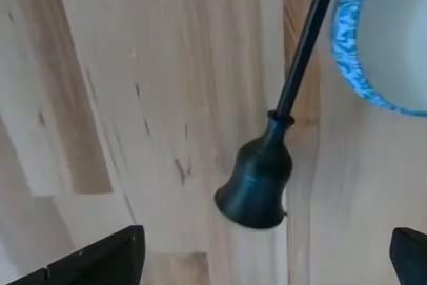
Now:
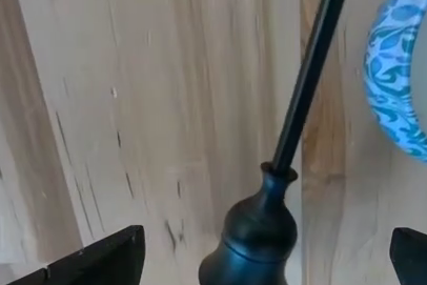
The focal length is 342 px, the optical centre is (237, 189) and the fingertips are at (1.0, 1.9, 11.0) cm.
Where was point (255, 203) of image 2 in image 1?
[261, 143]
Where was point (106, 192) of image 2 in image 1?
[128, 134]
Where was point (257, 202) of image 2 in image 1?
[262, 142]
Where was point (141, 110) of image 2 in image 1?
[155, 67]
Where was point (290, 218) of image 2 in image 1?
[287, 153]
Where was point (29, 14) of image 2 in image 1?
out of view
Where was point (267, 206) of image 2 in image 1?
[270, 145]
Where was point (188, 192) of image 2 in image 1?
[194, 135]
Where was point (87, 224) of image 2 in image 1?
[113, 161]
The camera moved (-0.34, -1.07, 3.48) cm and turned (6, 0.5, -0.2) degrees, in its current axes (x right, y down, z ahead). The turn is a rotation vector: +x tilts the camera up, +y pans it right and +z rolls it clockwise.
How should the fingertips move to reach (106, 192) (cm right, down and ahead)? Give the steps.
Match in image 1: (128, 134)
Lens distortion: small
Without the rotation = (128, 134) rotated by (-6, -0.5, 0.2) degrees = (126, 170)
Parallax in y = 170 - 192 = -22 px
Pixels from centre = 170 - 189 = -19 px
Depth = (focal length * move down - pixels from centre * move ahead) / parallax = (342 * (-1.07) - (-19) * 3.48) / (-22) = (-365.94 - (-66.12)) / (-22) = -299.82 / (-22) = 13.6 cm
Right of the camera = (x - centre x) * depth / focal length = (106 - 237) * 13.6 / 342 = -5.2 cm
Down from the camera = (y - centre y) * depth / focal length = (192 - 189) * 13.6 / 342 = 0.1 cm
From the fingertips = (right, down, depth) - fingertips = (-5.2, 0.1, 13.6) - (1.0, 1.9, 11.0) = (-6.2, -1.8, 2.6) cm
Between the fingers? no
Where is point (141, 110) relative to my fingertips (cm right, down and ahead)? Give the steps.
Match in image 1: (155, 67)
Lens distortion: small
Without the rotation = (155, 67) rotated by (-6, -0.5, 0.2) degrees = (155, 106)
Parallax in x = 155 - 141 = 14 px
Pixels from centre = 155 - 237 = -82 px
Depth = (focal length * move right - pixels from centre * move ahead) / parallax = (342 * (-0.34) - (-82) * 3.48) / 14 = (-116.28 - (-285.36)) / 14 = 169.08 / 14 = 12.1 cm
Right of the camera = (x - centre x) * depth / focal length = (141 - 237) * 12.1 / 342 = -3.4 cm
Down from the camera = (y - centre y) * depth / focal length = (110 - 189) * 12.1 / 342 = -2.8 cm
From the fingertips = (right, down, depth) - fingertips = (-3.4, -2.8, 12.1) - (1.0, 1.9, 11.0) = (-4.4, -4.7, 1.1) cm
Between the fingers? no
